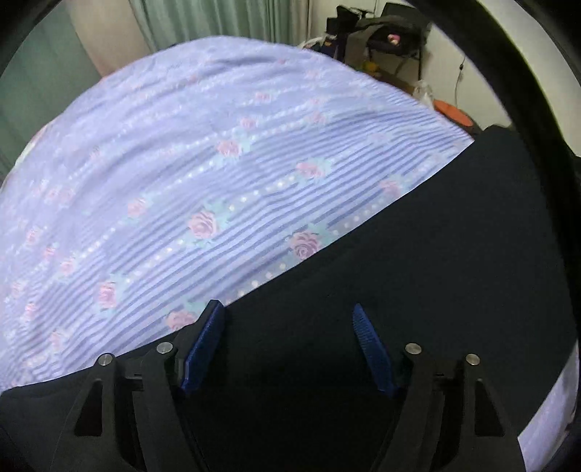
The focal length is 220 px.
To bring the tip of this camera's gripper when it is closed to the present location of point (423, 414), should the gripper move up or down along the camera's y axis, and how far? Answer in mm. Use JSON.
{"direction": "down", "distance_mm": 18}

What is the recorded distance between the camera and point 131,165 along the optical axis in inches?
7.84

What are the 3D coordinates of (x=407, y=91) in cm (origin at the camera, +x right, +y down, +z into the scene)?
(99.9, -128.2, 132.6)

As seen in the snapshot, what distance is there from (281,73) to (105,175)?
0.31 meters

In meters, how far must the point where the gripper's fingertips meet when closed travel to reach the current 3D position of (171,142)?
0.22

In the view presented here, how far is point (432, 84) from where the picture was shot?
3.648ft

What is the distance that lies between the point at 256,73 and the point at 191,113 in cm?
14.8

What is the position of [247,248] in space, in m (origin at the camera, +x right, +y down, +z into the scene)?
(-0.027, 0.001, 0.149)

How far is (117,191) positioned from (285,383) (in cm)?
23.5

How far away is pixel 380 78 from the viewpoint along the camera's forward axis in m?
1.43

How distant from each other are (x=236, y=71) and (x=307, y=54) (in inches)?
7.63

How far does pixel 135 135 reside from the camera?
0.757ft

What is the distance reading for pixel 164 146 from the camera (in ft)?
0.69

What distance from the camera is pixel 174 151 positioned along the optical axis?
20.2 cm

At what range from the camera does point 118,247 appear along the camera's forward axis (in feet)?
0.49

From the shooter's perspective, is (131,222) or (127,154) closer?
(131,222)

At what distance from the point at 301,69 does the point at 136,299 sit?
421mm

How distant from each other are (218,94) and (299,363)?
34.2cm

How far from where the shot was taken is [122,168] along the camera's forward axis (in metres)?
0.20

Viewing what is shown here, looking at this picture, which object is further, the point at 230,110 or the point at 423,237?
the point at 230,110

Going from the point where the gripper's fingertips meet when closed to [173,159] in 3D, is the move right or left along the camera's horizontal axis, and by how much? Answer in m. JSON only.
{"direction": "left", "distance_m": 0.118}

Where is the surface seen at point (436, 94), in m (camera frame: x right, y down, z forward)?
(1.161, -1.186, 1.147)

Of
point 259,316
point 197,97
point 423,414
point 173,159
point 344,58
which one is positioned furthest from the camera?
point 344,58

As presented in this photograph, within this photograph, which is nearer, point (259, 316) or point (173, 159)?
point (259, 316)

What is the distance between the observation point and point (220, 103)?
0.25m

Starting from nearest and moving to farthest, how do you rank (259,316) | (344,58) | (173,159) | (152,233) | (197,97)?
(259,316) → (152,233) → (173,159) → (197,97) → (344,58)

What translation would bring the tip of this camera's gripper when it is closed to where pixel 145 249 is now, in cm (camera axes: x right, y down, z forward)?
(-11.1, -3.2, 1.9)
